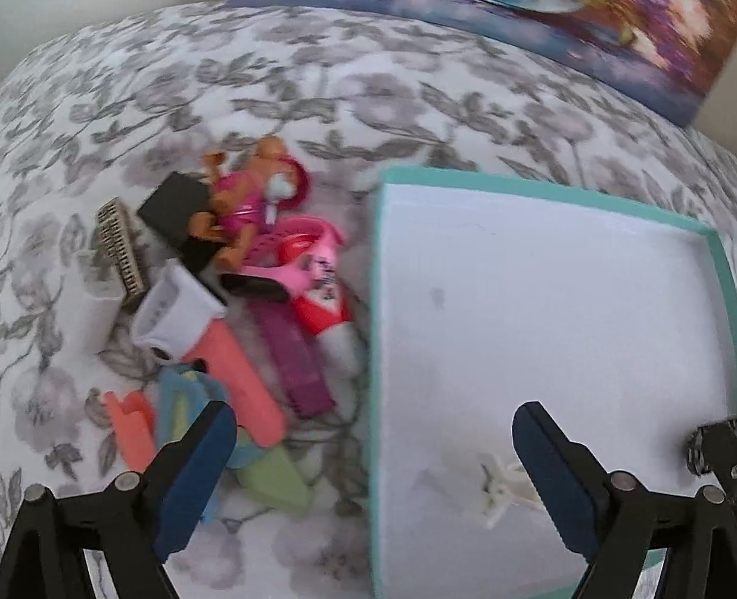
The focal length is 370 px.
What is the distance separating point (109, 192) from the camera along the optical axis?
216 mm

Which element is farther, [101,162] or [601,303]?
[101,162]

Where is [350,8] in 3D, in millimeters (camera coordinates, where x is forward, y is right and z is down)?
(315, -22, -328)

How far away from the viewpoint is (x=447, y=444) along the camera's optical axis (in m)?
0.17

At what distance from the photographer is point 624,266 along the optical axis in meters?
0.21

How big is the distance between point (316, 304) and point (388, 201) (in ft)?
0.27

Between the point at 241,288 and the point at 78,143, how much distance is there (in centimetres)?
25.6

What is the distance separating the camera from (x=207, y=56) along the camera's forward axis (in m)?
0.28

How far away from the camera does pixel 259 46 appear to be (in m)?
0.28

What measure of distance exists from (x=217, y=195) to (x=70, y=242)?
6.23 inches

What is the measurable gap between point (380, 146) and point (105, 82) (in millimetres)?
327

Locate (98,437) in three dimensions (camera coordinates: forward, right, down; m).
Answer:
(0.158, -0.158, 0.079)

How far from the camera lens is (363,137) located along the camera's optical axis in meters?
0.24

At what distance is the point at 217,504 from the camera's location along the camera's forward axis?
15.4 centimetres

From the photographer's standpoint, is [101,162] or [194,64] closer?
[101,162]

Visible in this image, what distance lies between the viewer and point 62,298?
0.608ft

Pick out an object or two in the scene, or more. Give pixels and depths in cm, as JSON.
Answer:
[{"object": "purple comb", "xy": [297, 366], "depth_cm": 17.5}, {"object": "pink toy", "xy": [308, 259], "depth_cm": 16.4}, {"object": "black block", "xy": [174, 211], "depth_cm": 18.1}, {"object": "coral bar", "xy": [240, 378], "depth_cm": 16.0}]

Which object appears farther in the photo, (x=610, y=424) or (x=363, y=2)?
(x=363, y=2)
